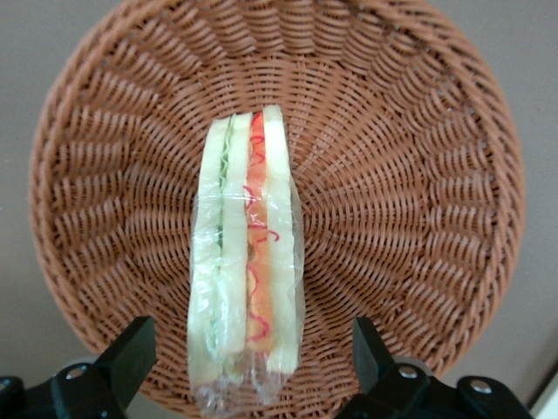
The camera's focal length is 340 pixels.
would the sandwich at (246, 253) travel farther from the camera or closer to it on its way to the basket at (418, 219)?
farther

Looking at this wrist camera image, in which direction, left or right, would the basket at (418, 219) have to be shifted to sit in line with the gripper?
left

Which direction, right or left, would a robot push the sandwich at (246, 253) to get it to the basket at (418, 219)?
right

